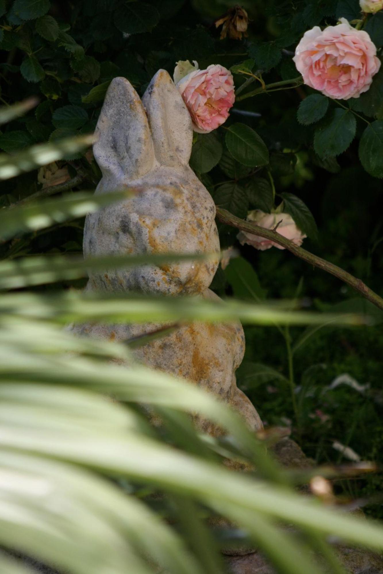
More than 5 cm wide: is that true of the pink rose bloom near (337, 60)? yes
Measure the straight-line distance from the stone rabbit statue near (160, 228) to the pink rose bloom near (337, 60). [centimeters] Roughly 24.9 cm.
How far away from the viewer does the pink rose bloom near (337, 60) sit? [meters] Somewhere near 0.973 m.
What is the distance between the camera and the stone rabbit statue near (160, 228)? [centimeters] 89.5 cm.
